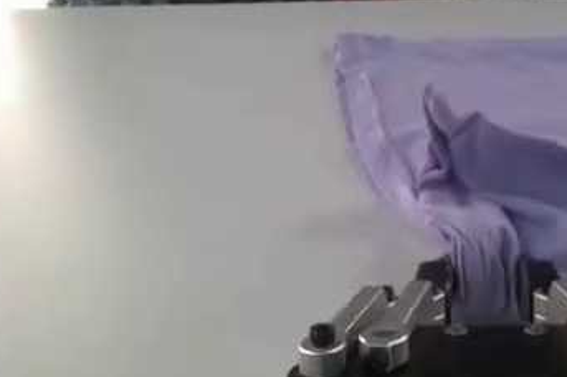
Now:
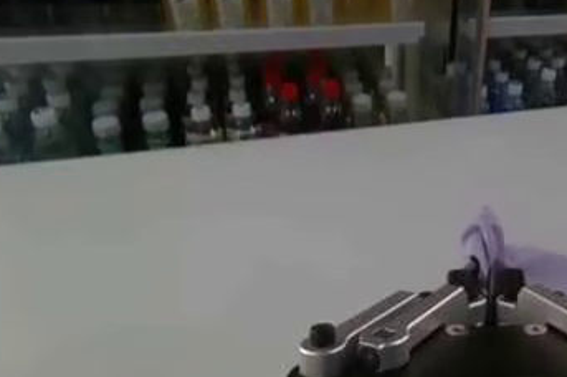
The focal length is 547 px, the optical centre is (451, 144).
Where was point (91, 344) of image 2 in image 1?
[137, 100]
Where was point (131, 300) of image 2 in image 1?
[171, 80]
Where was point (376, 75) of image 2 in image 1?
hidden
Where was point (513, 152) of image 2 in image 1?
[515, 21]
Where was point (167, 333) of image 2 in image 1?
[192, 99]
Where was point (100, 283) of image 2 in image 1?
[151, 71]
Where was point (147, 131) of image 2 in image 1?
hidden
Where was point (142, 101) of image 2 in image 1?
hidden
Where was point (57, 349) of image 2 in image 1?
[114, 100]
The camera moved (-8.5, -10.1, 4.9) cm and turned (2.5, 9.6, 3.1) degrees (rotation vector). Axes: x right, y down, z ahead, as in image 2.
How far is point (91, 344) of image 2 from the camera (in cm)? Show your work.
Match in image 1: (137, 100)
Lens distortion: small
Without the rotation = (137, 100) rotated by (-2.5, -9.6, -3.1) degrees = (0, 142)
Shift in y = 142 - 344 = -202 px
Pixels from centre = 142 - 144 = -2 px
Depth = (focal length * move down - pixels from centre * move ahead) / shift = (547 * (-10.1) - (-2) * 4.9) / (-202) = (-5524.7 - (-9.8)) / (-202) = -5514.9 / (-202) = 27.3 cm
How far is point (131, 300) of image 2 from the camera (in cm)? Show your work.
Match in image 1: (171, 80)
Lens distortion: small
Without the rotation = (171, 80) rotated by (-2.5, -9.6, -3.1) degrees = (42, 118)
Shift in y = 118 - 300 = -182 px
Pixels from centre = 118 - 144 = -26 px
Depth = (focal length * move down - pixels from centre * move ahead) / shift = (547 * (-10.1) - (-26) * 4.9) / (-182) = (-5524.7 - (-127.4)) / (-182) = -5397.3 / (-182) = 29.7 cm
